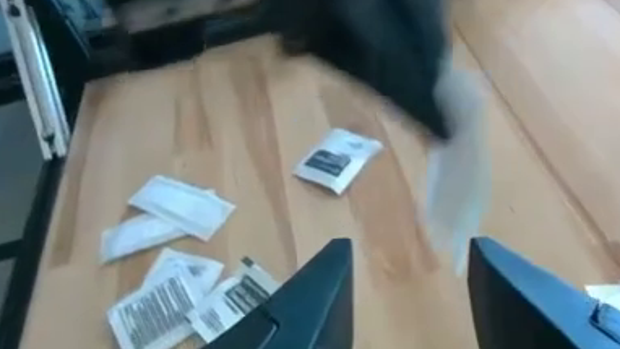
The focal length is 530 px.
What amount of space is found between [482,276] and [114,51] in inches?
21.51

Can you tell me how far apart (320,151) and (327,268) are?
0.330m

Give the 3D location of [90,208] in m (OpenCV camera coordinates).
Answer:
(-0.170, 0.027, 0.437)

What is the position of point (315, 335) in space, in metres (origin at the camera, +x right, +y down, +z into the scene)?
(0.001, 0.020, 0.067)

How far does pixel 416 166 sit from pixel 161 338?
20.6cm

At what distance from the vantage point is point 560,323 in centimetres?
6.7

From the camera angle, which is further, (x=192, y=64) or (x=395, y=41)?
(x=192, y=64)

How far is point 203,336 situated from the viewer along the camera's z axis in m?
0.329

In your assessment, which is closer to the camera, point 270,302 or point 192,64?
point 270,302

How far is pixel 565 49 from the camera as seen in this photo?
17.22 inches

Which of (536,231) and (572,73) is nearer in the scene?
(536,231)

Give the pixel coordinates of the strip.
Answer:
(452, 197)

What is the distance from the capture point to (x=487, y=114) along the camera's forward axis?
40.5 centimetres

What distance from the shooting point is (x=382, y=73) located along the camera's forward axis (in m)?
0.176

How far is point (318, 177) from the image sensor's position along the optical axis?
0.398 metres

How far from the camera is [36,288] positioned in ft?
1.288

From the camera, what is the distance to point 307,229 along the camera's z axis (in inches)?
14.57

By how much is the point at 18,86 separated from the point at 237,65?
22.5 cm
